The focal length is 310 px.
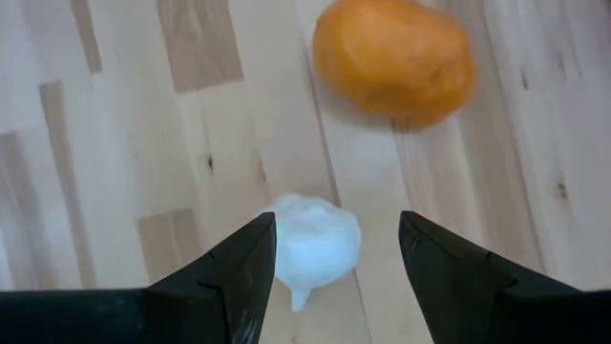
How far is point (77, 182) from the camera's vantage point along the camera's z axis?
20.1cm

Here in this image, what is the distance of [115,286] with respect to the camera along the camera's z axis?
0.200 metres

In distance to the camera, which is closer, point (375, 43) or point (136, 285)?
point (375, 43)

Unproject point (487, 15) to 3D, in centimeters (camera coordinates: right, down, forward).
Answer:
(11.9, -10.4, 20.3)

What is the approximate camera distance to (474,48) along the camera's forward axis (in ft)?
0.665

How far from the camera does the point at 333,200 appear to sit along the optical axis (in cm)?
20.0

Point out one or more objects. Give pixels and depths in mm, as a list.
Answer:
- white garlic bulb [315, 246]: 148 mm

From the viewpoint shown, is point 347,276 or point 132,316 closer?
point 132,316

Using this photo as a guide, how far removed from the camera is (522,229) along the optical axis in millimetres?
200

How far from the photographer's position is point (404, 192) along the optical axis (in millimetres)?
201

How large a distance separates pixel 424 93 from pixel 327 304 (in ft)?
0.457

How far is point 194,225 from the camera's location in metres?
0.201

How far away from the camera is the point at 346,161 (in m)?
0.201

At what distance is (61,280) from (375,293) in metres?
0.204

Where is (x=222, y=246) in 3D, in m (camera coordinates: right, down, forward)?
(-0.021, 0.018, 0.078)

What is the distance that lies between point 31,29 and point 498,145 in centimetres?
31.6

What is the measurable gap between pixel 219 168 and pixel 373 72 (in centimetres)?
11.3

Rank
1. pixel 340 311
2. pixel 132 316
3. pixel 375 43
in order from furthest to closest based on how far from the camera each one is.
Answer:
pixel 340 311
pixel 375 43
pixel 132 316
